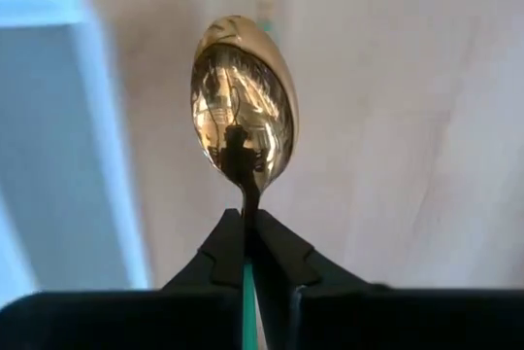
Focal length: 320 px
Input: Determine the physical width of the spoon. I need it in cm.
Output: 3.3 cm
Input: What is the longest dimension of the spoon? I need it in cm.
Output: 5.2 cm
Input: I'd like the distance from the camera to the spoon. I need it in cm.
Output: 9.3 cm
